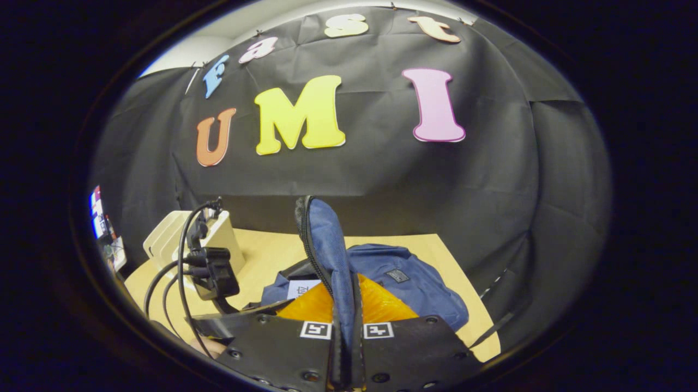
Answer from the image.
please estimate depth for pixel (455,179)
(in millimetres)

Maybe 471 mm.

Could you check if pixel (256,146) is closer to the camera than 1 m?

yep

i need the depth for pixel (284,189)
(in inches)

I'd say 24.1 in.

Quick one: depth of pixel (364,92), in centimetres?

About 44.4 cm from the camera.

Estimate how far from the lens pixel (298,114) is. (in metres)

I'd estimate 0.514 m.

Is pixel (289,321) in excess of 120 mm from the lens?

nope

